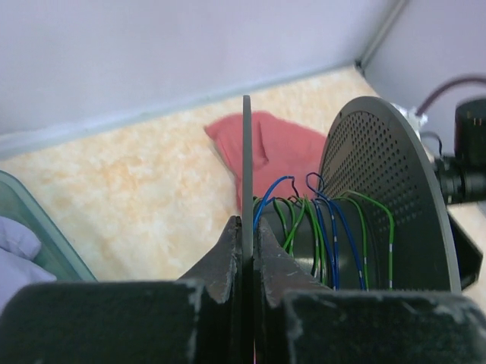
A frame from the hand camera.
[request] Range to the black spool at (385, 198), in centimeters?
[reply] 15.2
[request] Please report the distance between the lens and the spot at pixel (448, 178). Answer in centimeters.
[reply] 36.5
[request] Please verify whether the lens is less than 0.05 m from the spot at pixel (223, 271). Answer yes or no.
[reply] no
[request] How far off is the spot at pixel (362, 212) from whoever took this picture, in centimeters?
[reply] 16.9
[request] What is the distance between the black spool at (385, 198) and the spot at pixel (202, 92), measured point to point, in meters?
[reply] 0.630
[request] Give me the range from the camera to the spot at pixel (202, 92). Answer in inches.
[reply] 28.6
